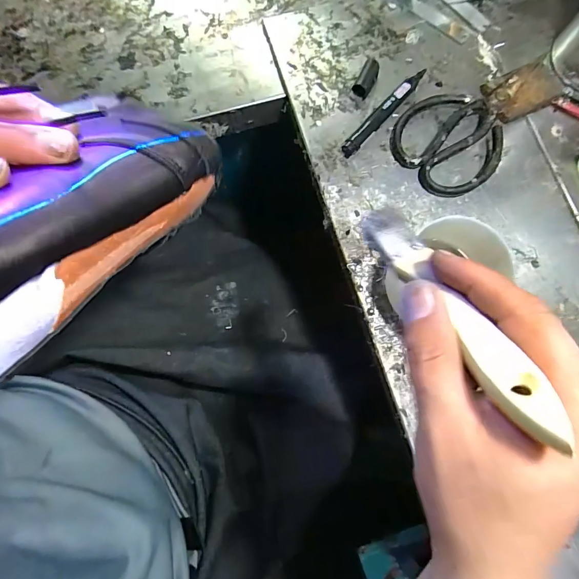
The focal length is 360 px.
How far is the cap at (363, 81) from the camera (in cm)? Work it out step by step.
Edges: (376, 60), (357, 96)
Real span across the line of sight ≈ 4.4 cm
Span in pixels = √((376 - 357)² + (96 - 60)²) = 41 px
Distance = focal length · real span / span in pixels = 360 · 4.4 / 41 = 38.6 cm
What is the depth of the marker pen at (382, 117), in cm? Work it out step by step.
Edges: (424, 69), (343, 154)
Real span across the line of sight ≈ 12.2 cm
Span in pixels = √((424 - 343)² + (154 - 69)²) = 117 px
Distance = focal length · real span / span in pixels = 360 · 12.2 / 117 = 37.5 cm
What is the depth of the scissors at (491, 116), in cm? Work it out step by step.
Edges: (389, 149), (562, 87)
Real span across the line of sight ≈ 19.2 cm
Span in pixels = √((562 - 389)² + (149 - 87)²) = 184 px
Distance = focal length · real span / span in pixels = 360 · 19.2 / 184 = 37.6 cm
